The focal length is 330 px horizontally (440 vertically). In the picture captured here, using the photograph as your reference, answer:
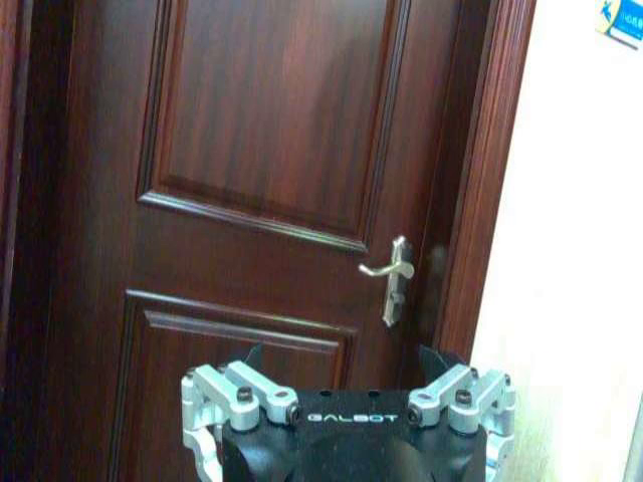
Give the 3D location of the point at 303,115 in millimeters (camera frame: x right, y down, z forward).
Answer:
(-47, -188, 653)

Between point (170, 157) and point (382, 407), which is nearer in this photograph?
point (382, 407)

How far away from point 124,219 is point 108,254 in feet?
0.187

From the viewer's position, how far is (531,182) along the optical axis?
2.184 feet

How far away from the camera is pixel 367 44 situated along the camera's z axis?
66.3 centimetres

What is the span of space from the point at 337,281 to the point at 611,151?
2.004 feet

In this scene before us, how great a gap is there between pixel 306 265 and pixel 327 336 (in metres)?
0.124

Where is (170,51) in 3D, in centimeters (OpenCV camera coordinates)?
(-28.4, -25.9, 59.7)

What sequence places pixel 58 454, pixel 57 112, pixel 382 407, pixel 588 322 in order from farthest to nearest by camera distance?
pixel 588 322 → pixel 58 454 → pixel 57 112 → pixel 382 407

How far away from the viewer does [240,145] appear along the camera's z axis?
636 millimetres

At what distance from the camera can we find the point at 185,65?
1.987ft

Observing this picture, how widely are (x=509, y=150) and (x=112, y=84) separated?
0.726 m

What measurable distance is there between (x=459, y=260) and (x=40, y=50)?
726mm

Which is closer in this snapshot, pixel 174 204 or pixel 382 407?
pixel 382 407

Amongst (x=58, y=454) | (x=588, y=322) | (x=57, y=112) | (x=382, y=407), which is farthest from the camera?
(x=588, y=322)

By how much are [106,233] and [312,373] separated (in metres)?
0.446

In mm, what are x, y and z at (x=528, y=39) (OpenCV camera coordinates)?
(369, -279, 608)

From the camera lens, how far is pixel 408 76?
2.248ft

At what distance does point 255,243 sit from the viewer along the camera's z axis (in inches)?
25.81

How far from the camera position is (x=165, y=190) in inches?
24.24

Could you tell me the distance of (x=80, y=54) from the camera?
56.3 centimetres

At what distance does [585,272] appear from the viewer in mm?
711
